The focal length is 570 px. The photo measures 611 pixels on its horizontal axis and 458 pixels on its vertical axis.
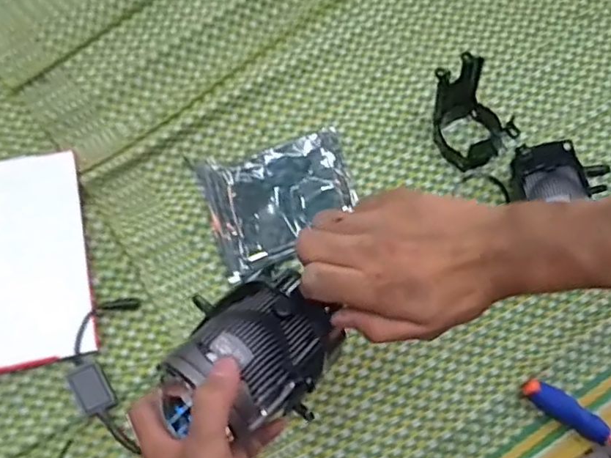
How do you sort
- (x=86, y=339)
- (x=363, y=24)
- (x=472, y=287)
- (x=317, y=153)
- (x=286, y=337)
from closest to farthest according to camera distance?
(x=472, y=287)
(x=286, y=337)
(x=86, y=339)
(x=317, y=153)
(x=363, y=24)

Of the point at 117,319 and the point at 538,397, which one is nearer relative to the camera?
the point at 538,397

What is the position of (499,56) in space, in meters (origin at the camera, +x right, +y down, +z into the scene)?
(0.281, -0.242, 0.843)

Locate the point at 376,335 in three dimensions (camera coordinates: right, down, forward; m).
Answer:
(0.048, 0.072, 0.368)

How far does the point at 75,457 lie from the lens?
0.668m

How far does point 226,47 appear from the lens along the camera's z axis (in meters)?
0.891

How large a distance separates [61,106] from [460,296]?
2.312 feet

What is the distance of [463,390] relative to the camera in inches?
25.12

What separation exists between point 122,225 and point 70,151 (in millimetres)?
133

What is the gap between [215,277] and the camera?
74.7 cm

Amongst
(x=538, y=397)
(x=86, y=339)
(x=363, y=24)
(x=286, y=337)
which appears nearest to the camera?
(x=286, y=337)

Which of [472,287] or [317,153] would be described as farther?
[317,153]

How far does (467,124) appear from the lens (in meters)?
0.798

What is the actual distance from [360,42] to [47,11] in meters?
0.463

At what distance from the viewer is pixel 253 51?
881 millimetres

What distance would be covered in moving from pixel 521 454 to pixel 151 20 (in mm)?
792

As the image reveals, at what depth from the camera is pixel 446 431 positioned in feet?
2.007

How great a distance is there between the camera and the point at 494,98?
0.814m

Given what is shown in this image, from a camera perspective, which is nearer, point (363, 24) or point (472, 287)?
point (472, 287)

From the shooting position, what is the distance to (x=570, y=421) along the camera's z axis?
602 mm

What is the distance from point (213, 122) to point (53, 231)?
9.97 inches

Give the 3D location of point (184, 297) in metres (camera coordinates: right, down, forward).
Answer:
(-0.151, 0.092, 0.742)

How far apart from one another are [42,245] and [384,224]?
0.568 meters
